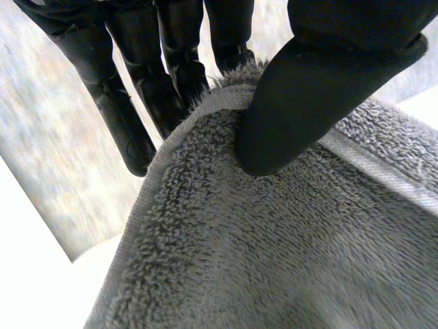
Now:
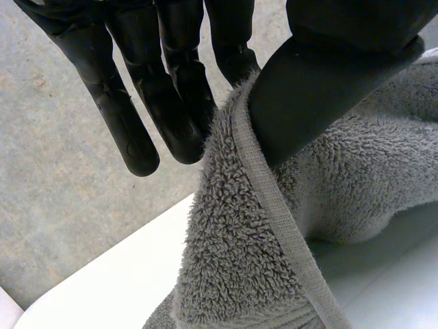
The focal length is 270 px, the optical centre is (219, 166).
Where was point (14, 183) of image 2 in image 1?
[76, 141]
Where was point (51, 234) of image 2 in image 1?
[103, 195]
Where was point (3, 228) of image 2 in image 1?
[61, 183]
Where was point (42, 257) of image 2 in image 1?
[92, 216]
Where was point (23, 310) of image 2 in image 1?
[71, 259]
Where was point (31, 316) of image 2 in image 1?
[80, 270]
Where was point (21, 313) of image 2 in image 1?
[70, 264]
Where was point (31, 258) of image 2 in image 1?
[83, 215]
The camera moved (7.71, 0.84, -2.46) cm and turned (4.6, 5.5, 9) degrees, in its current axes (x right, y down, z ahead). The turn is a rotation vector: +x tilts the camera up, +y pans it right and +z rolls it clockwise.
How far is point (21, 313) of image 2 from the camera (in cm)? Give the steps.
Same point in image 1: (70, 264)
Lens distortion: small
Without the rotation = (70, 264) rotated by (-4.6, -5.5, -9) degrees = (49, 323)
Parallax in x = 49 - 21 = 28 px
Pixels from centre = 49 - 219 = -170 px
Depth = (focal length * move right - pixels from centre * move ahead) / parallax = (270 * 7.71 - (-170) * (-2.46)) / 28 = (2081.7 - 418.2) / 28 = 1663.5 / 28 = 59.4 cm
